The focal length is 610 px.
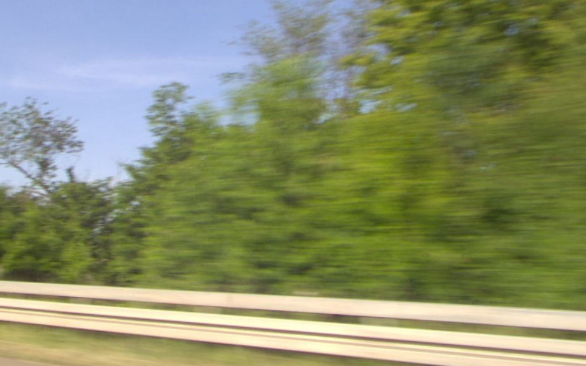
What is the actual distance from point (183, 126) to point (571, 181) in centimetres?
2018

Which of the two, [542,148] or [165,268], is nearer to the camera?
[542,148]

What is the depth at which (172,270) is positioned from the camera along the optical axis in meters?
11.4

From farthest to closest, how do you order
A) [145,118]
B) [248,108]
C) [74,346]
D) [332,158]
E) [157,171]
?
[145,118] > [157,171] > [248,108] > [332,158] > [74,346]

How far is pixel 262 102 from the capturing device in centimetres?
1099

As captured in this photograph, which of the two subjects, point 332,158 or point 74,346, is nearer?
point 74,346

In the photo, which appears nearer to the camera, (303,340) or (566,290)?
(303,340)

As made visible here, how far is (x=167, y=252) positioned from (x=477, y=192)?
5744 mm

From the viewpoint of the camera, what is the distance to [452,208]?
31.1 ft

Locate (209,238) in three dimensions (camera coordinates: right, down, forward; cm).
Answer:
(-145, 92, 1050)

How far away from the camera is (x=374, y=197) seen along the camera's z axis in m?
10.0

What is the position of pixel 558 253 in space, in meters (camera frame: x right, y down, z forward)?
(3.22, 0.87, 8.21)

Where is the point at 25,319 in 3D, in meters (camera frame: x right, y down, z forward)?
(-3.61, 1.77, 7.78)

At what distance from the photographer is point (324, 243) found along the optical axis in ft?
31.8

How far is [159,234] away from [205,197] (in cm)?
207

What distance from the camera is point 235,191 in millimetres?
10818

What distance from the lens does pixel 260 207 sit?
10213mm

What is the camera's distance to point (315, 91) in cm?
1130

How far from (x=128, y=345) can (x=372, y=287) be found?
3429mm

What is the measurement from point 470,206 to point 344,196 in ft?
5.75

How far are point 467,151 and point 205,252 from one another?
5.02 meters

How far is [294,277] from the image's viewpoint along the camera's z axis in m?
10.3

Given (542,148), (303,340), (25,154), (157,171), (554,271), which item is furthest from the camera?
(25,154)
